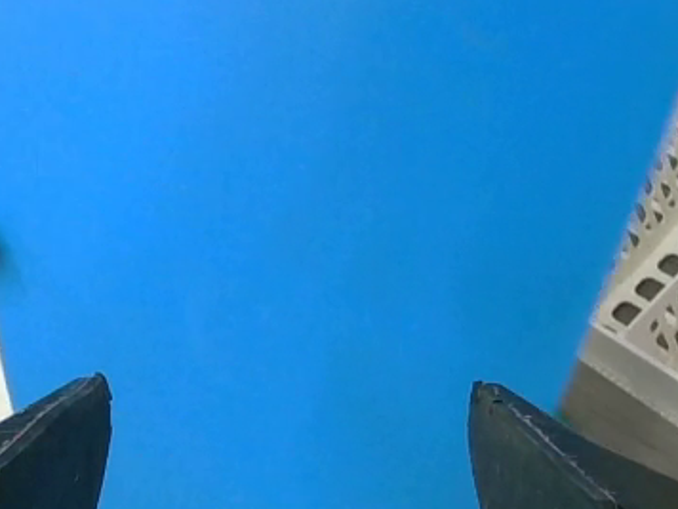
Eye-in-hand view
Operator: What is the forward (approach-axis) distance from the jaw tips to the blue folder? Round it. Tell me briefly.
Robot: 7 centimetres or so.
